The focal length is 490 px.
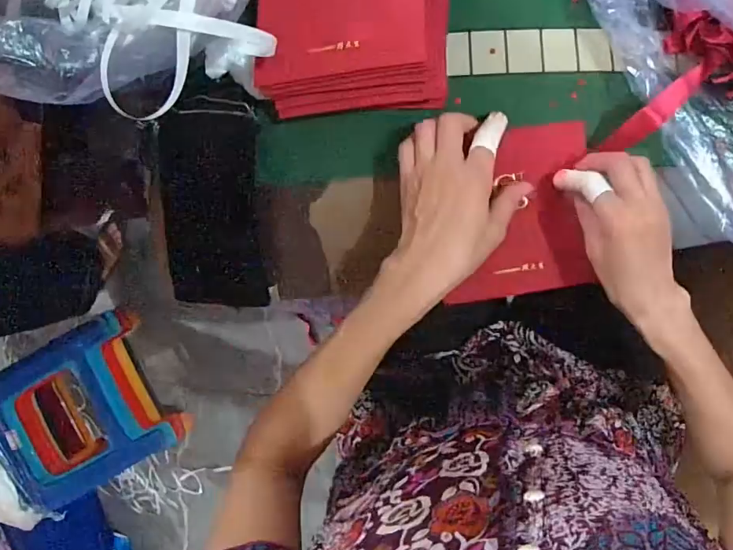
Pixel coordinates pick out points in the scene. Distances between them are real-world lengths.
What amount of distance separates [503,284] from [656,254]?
13.8 cm

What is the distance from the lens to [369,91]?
35.0cm

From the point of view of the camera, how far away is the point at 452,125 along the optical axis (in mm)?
349

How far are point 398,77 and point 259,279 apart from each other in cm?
23.8

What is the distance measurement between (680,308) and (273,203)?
1.201 ft

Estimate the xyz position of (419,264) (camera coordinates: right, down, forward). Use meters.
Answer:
(0.038, -0.008, 0.349)

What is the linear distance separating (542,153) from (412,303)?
0.543ft

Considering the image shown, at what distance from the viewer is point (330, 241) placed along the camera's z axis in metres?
0.445

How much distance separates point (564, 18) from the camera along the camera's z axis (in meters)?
0.354

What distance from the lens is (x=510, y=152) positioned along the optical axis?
0.385 meters

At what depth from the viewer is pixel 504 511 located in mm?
264

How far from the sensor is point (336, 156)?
16.66 inches

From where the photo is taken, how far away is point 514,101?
14.72 inches

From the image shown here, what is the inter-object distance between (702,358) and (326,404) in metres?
0.297

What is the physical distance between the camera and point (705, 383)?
0.312m

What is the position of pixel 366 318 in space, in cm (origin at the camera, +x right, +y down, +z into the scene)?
(0.0, 3.2, 36.0)

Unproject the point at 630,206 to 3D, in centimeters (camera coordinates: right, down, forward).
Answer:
(19.0, -4.8, 31.3)
